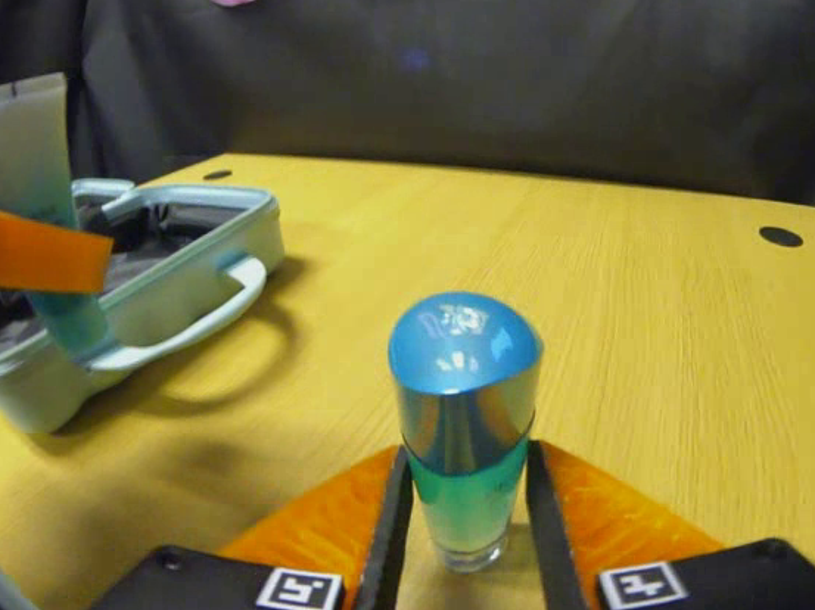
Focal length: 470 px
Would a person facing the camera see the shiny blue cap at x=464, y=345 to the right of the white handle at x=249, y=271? no
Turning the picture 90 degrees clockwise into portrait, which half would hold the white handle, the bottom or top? top
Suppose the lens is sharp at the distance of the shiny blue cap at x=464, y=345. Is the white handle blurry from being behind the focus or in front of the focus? behind the focus
